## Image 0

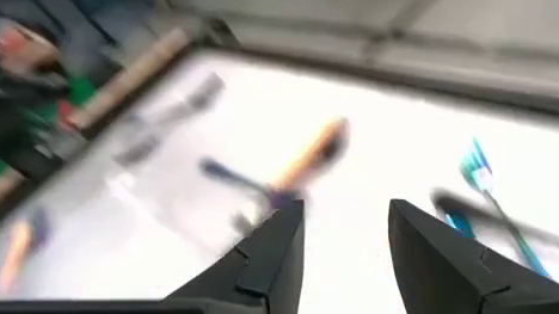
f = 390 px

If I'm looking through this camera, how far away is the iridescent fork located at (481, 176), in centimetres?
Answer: Approximately 32.7 centimetres.
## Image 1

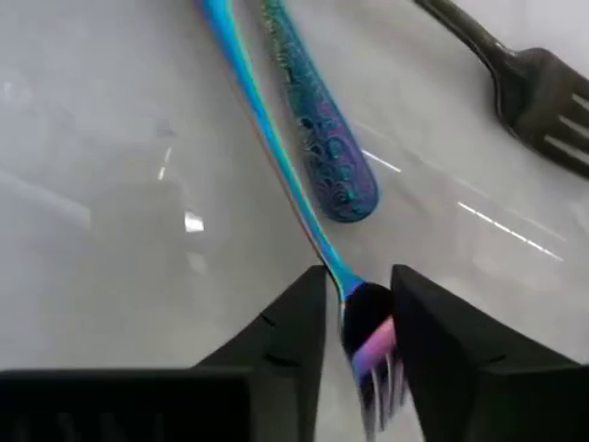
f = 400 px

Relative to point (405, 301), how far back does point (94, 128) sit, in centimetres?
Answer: Roughly 2.7 centimetres.
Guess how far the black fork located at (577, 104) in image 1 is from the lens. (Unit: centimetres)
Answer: I'd estimate 12.3 centimetres.
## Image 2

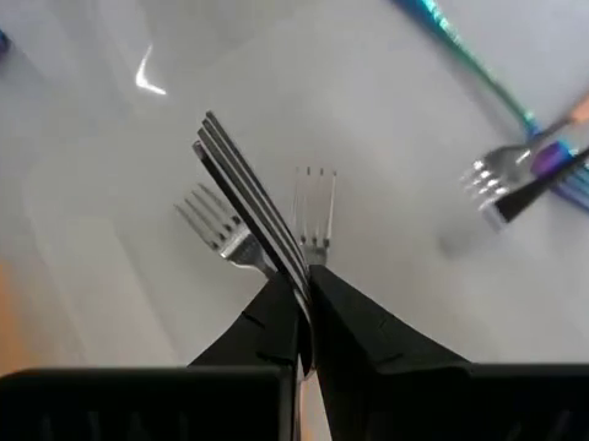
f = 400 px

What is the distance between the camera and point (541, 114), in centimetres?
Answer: I'd say 24.6 centimetres.
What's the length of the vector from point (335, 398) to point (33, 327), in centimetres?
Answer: 24.1 centimetres
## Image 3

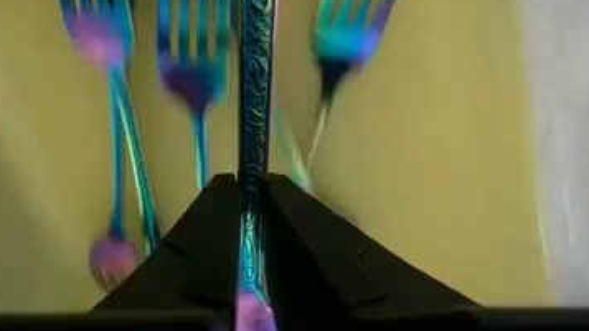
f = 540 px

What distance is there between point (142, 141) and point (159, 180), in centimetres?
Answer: Somewhere around 1.9 centimetres.
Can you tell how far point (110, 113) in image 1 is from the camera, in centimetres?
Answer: Roughly 11.7 centimetres.
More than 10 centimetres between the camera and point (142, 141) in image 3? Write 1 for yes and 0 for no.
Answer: 1
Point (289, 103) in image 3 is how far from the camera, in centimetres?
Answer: Maybe 20.5 centimetres.
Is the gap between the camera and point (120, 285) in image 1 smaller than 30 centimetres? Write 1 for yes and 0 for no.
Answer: 1
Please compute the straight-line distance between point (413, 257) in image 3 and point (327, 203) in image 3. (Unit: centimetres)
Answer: My estimate is 4.2 centimetres.
